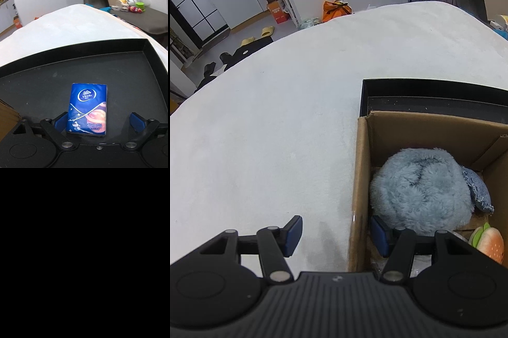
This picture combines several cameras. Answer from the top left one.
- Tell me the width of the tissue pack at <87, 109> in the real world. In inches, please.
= 1.6
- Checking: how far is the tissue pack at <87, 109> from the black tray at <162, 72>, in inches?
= 4.9
